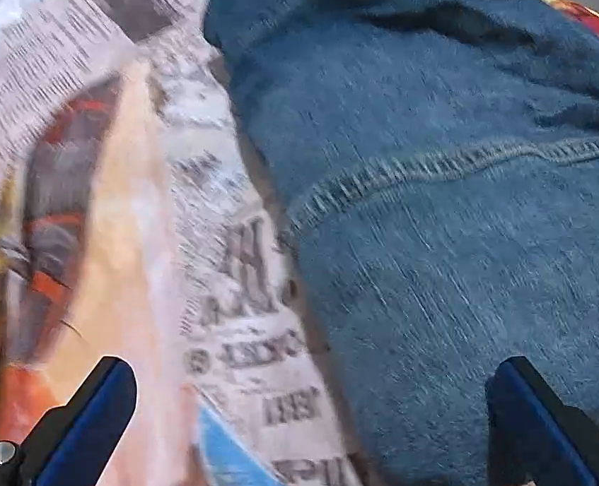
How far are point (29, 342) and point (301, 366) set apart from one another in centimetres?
16.1

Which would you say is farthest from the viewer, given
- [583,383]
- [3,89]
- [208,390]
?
[3,89]

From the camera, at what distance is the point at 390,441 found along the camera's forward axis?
12.1cm

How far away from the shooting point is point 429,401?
0.392ft

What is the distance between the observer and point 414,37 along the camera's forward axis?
0.206m

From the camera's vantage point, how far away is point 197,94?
0.298m

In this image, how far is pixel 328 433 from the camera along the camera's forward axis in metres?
0.187

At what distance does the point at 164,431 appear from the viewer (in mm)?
198

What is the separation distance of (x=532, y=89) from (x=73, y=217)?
286 mm

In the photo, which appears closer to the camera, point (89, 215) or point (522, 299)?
point (522, 299)

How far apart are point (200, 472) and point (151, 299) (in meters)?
0.104

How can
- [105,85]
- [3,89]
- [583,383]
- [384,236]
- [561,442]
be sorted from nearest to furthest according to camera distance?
1. [561,442]
2. [583,383]
3. [384,236]
4. [105,85]
5. [3,89]

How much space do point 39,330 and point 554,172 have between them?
281mm

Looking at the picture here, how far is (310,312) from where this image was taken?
22.6cm

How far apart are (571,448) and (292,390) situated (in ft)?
0.503

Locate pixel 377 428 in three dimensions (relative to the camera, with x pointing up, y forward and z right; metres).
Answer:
(-0.058, 0.126, 0.024)

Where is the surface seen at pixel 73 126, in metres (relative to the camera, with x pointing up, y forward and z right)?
(0.086, 0.286, -0.170)

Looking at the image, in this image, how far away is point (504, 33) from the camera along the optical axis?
18.7 centimetres

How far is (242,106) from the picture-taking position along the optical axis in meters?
0.247

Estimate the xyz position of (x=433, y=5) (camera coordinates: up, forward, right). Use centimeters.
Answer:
(12.5, 19.7, 6.9)

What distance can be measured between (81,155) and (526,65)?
0.289m

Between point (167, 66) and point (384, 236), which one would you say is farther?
point (167, 66)

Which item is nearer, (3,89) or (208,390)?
(208,390)
